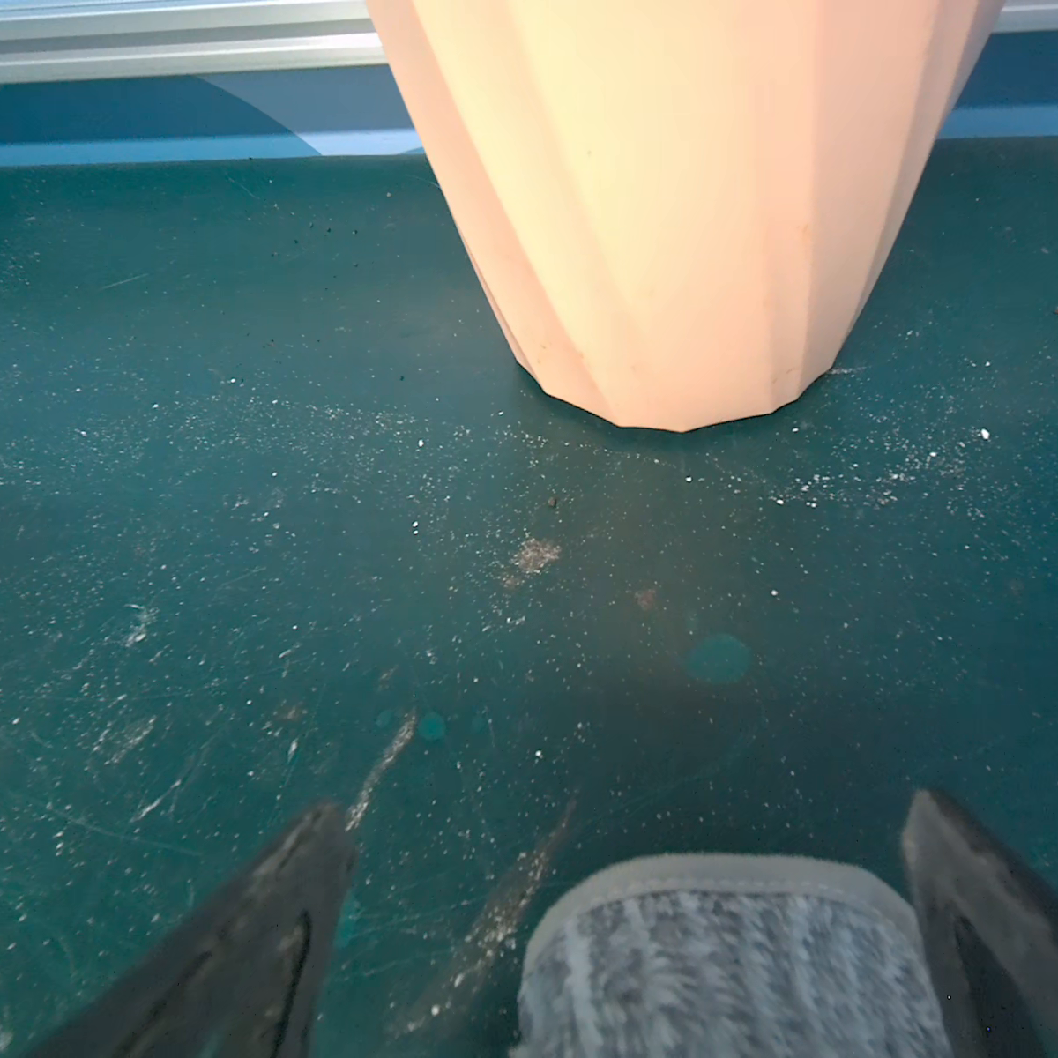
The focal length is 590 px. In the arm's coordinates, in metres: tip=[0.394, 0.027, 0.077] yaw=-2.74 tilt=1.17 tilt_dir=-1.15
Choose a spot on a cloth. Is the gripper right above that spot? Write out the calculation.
Cloth: pixel (720, 964)
Spot straight below the gripper: (640, 886)
Gap right in the picture ≈ 0.016 m
Gap up in the picture ≈ -0.012 m
Picture right, in the arm's axes = (cos(yaw), sin(yaw)) = (cos(-2.74), sin(-2.74)) = (-0.920, -0.391)
Picture up, in the arm's axes = (-sin(yaw), cos(yaw)) = (0.391, -0.920)
Move = gap right × picture right + gap up × picture up = 0.016 × (-0.920, -0.391) + (-0.012) × (0.391, -0.920) = (-0.019, 0.005) m
New position = tip + move = (0.394, 0.027) + (-0.019, 0.005) = (0.375, 0.032) m
Length of the move = √((-0.019)² + 0.005²) = 0.01965 m
Lined up (within 0.02 m)? 0.01965 < 0.02, so yes
